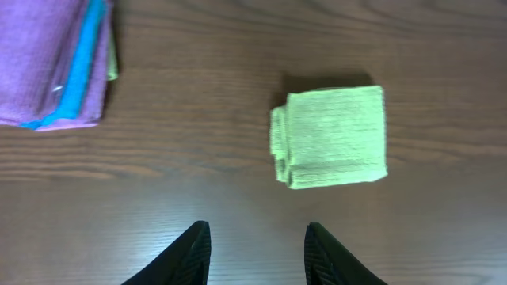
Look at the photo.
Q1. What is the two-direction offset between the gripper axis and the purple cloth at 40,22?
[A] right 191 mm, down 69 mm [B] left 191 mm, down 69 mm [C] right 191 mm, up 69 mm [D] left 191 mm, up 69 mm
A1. D

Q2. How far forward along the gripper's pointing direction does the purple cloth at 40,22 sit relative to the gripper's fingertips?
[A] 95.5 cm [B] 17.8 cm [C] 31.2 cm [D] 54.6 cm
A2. B

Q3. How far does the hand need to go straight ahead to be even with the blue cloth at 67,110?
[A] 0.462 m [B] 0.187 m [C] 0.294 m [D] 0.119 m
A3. B

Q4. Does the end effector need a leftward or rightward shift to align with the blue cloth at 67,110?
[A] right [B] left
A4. B

